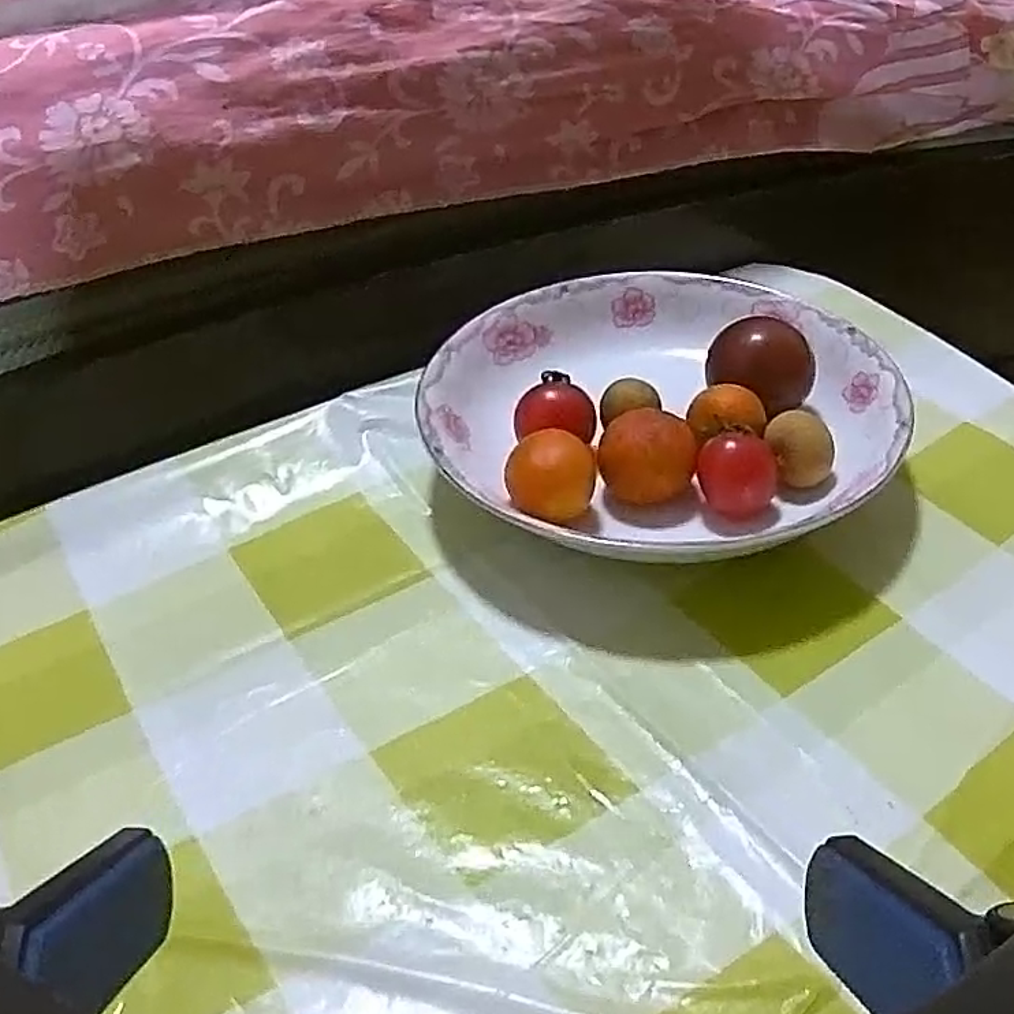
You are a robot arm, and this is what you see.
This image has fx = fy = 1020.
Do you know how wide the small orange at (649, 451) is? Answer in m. 0.034m.
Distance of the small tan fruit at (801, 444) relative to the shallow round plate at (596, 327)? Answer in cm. 12.2cm.
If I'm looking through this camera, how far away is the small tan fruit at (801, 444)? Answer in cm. 34.0cm.
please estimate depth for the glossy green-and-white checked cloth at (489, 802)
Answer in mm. 276mm.
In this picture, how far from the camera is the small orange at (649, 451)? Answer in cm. 33.8cm.
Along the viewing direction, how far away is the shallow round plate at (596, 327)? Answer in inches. 16.7in.
